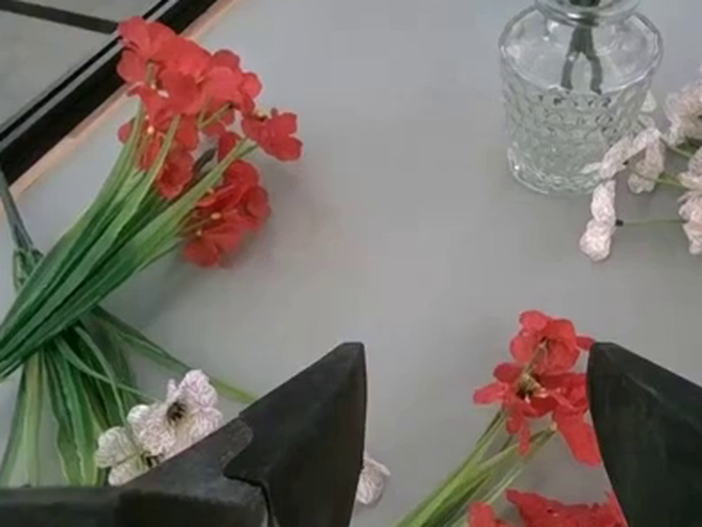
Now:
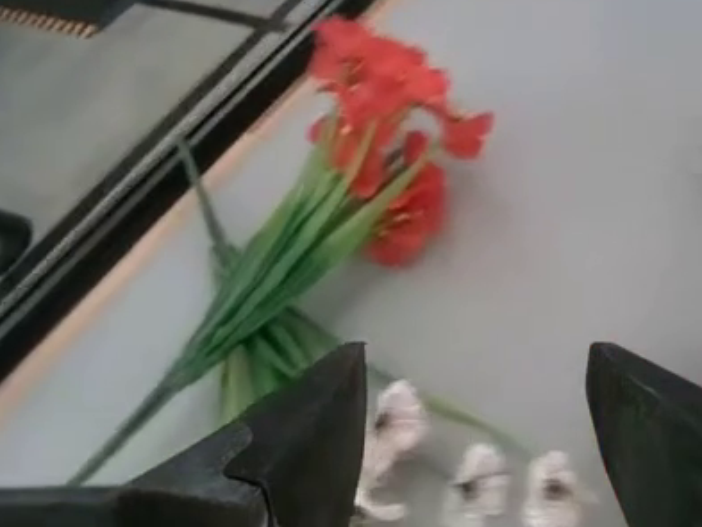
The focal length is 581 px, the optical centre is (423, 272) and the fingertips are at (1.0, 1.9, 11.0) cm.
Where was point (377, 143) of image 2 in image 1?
[184, 142]
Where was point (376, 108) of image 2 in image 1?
[178, 106]
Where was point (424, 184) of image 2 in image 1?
[236, 184]
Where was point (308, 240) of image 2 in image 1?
[110, 239]
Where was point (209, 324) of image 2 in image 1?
[3, 330]
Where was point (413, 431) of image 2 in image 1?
[208, 419]
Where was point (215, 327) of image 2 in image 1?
[9, 333]
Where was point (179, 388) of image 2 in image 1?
out of view
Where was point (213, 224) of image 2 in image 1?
[16, 228]
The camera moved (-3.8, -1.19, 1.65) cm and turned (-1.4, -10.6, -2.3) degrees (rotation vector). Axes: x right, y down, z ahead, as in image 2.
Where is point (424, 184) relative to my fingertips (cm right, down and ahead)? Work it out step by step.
Same point in image 1: (236, 184)
Lens distortion: small
Without the rotation = (236, 184) rotated by (1.4, 10.6, 2.3) degrees = (352, 168)
Disparity in x = 352 - 424 = -72 px
Pixels from centre = 352 - 423 = -71 px
Depth = (focal length × move right - pixels from centre × move ahead) / disparity = (581 × (-3.8) - (-71) × 1.65) / (-72) = (-2207.8 - (-117.15)) / (-72) = -2090.65 / (-72) = 29.0 cm
Right of the camera = (x - centre x) × depth / focal length = (424 - 423) × 29.0 / 581 = 0.0 cm
Down from the camera = (y - centre y) × depth / focal length = (184 - 272) × 29.0 / 581 = -4.4 cm
Offset = (right, down, depth) - fingertips = (0.0, -4.4, 29.0) - (1.0, 1.9, 11.0) = (-1.0, -6.3, 18.0) cm
If I closed now, would that point be between the fingertips? no
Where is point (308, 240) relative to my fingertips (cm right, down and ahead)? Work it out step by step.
Same point in image 1: (110, 239)
Lens distortion: small
Without the rotation = (110, 239) rotated by (1.4, 10.6, 2.3) degrees = (239, 218)
Disparity in x = 239 - 308 = -69 px
Pixels from centre = 239 - 423 = -184 px
Depth = (focal length × move right - pixels from centre × move ahead) / disparity = (581 × (-3.8) - (-184) × 1.65) / (-69) = (-2207.8 - (-303.6)) / (-69) = -1904.2 / (-69) = 27.6 cm
Right of the camera = (x - centre x) × depth / focal length = (308 - 423) × 27.6 / 581 = -5.5 cm
Down from the camera = (y - centre y) × depth / focal length = (240 - 272) × 27.6 / 581 = -1.5 cm
Offset = (right, down, depth) - fingertips = (-5.5, -1.5, 27.6) - (1.0, 1.9, 11.0) = (-6.5, -3.4, 16.6) cm
If I closed now, would that point be between the fingertips? no
